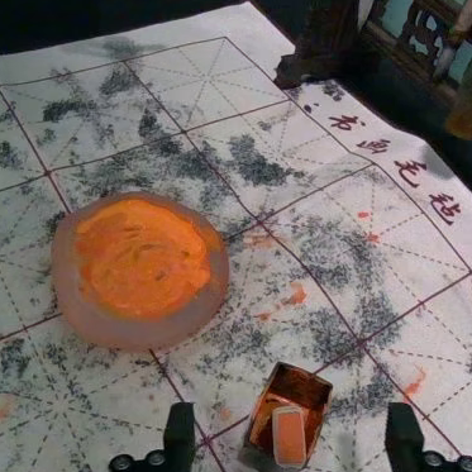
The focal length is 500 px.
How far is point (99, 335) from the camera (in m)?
0.25
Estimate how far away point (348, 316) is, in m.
0.28
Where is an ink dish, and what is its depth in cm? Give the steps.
Pixel: (108, 328)
Edge pixels: (52, 272), (228, 272)
Size in the image = 228 - 52 = 176 px
True size ≈ 9.3 cm
Depth = focal length · true size / size in the image = 500 · 9.3 / 176 = 26.4 cm
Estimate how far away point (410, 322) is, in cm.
28.5
